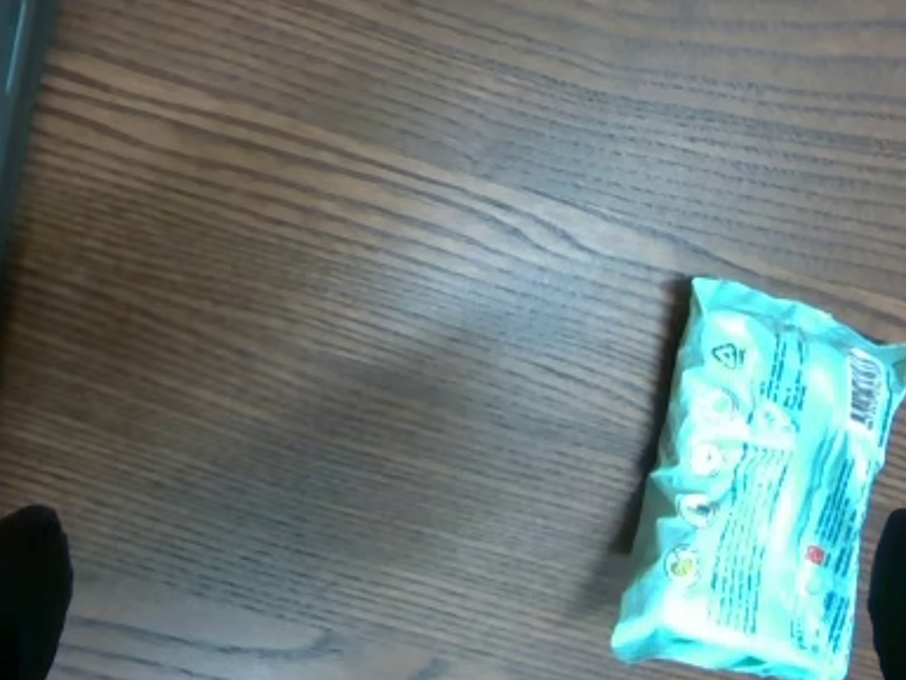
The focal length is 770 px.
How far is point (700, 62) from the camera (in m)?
0.27
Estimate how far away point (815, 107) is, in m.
0.28
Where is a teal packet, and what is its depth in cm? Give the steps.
Pixel: (789, 389)
Edges: (658, 466), (864, 513)
Size in pixels = √((864 - 658)² + (513 - 466)²) = 211 px
Physical size ≈ 6.8 cm
Distance = focal length · physical size / size in pixels = 770 · 6.8 / 211 = 24.8 cm
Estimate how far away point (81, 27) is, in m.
0.25
